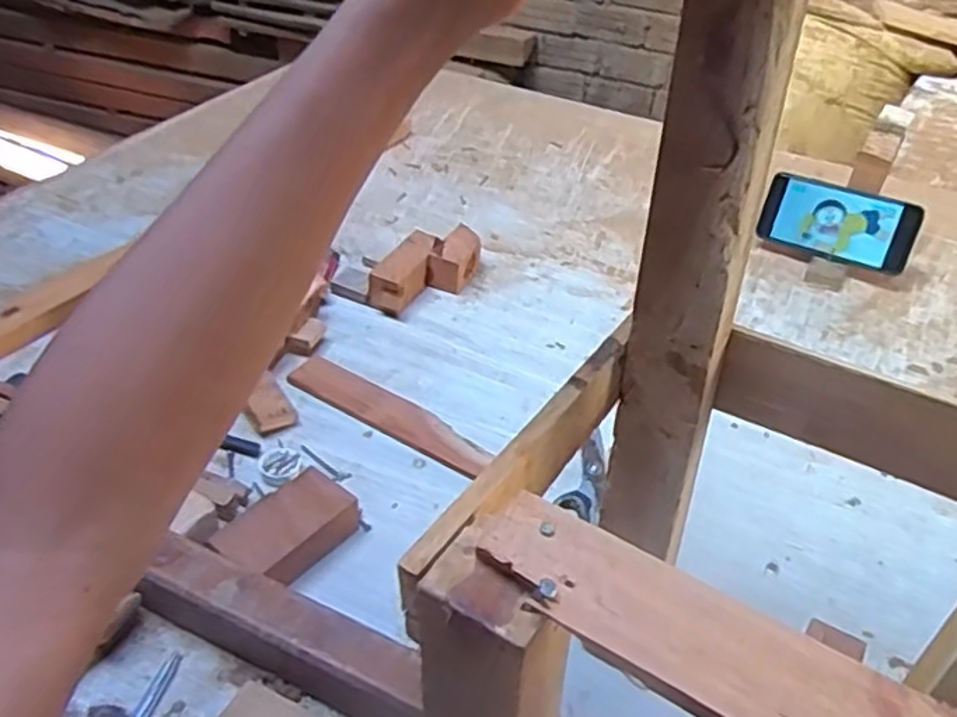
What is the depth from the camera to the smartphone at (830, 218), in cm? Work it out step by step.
Edges: (762, 208), (914, 246)
True size across the line of sight: about 17.6 cm
Size in the image = sqrt((914 - 762)^2 + (246 - 208)^2) = 157 px
Focal length: about 780 px
Depth = focal length * true size / size in the image = 780 * 17.6 / 157 = 87.4 cm
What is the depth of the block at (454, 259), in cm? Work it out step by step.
Edges: (466, 226), (444, 292)
True size across the line of sight: about 7.3 cm
Size in the image = sqrt((466 - 444)^2 + (292 - 226)^2) = 70 px
Depth = focal length * true size / size in the image = 780 * 7.3 / 70 = 81.3 cm
